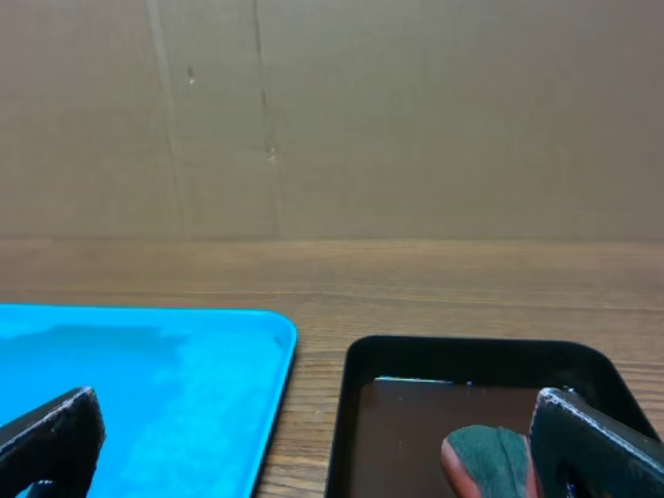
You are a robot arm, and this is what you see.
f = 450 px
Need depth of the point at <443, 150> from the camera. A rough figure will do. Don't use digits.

fifty-eight centimetres

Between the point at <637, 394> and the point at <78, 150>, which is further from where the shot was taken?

the point at <78, 150>

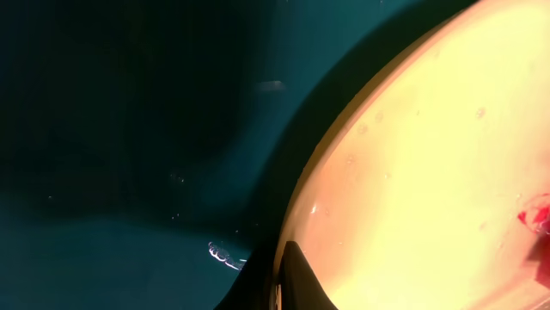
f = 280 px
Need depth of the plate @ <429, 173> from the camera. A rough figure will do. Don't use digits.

ten centimetres

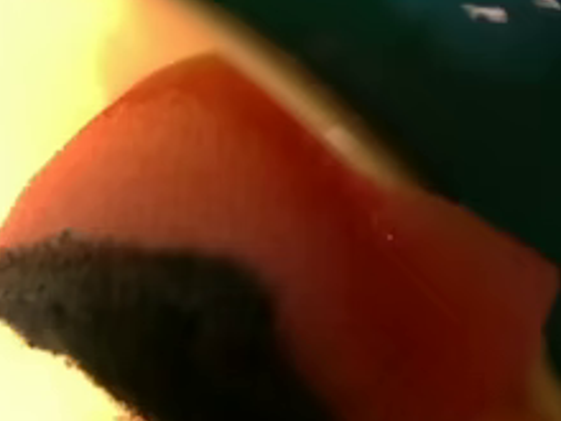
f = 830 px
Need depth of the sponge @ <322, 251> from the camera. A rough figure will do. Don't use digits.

nine centimetres

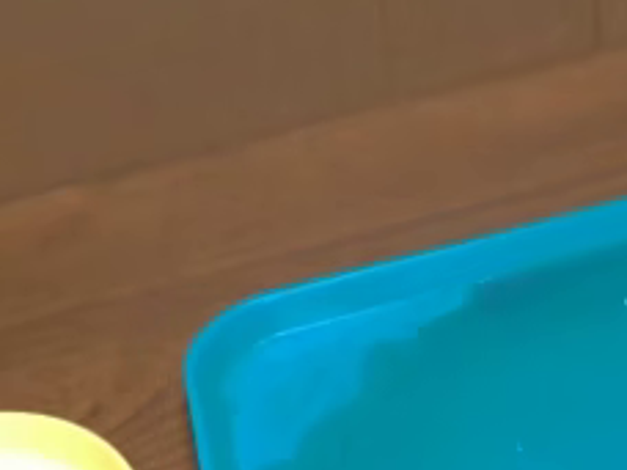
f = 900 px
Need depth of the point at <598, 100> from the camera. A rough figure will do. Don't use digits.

fifty-seven centimetres

